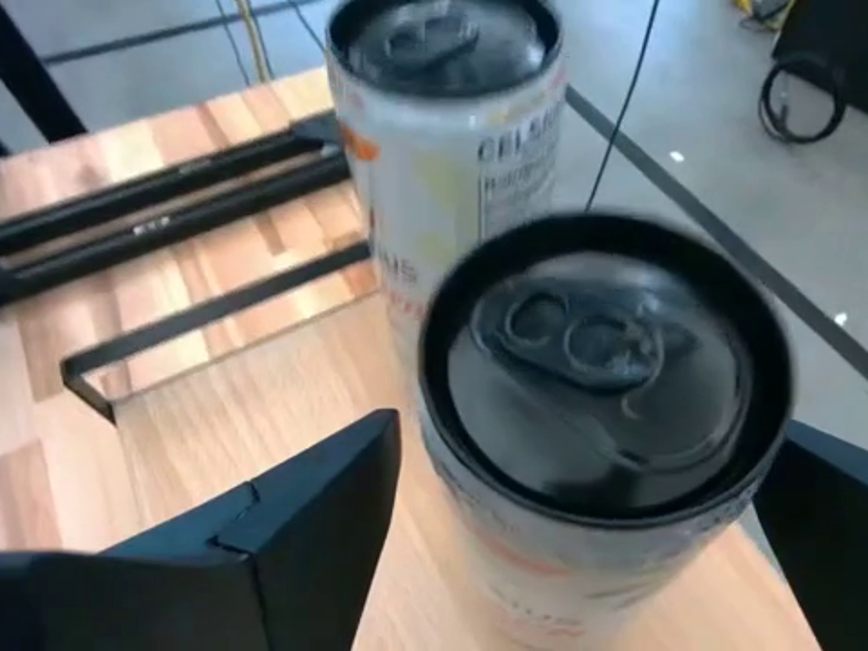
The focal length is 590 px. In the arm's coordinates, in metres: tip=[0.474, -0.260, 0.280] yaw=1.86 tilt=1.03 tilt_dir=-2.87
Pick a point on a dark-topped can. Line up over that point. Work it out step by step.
Dark-topped can: at (584, 425)
Where the gripper would land: (579, 429)
Offset right in the image ≈ -0.002 m
Offset up in the image ≈ -0.012 m
Image right, in the arm's axes = (cos(yaw), sin(yaw)) = (cos(1.86), sin(1.86)) = (-0.285, 0.958)
Image up, in the arm's axes = (-sin(yaw), cos(yaw)) = (-0.958, -0.285)
Move = offset right × image right + offset up × image up = -0.002 × (-0.285, 0.958) + (-0.012) × (-0.958, -0.285) = (0.012, 0.002) m
Goal = tip + move = (0.474, -0.260) + (0.012, 0.002) = (0.486, -0.258) m
Distance to move = √(0.012² + 0.002²) = 0.012 m
Lined up before the move (within 0.02 m)? 0.012 < 0.02, so yes
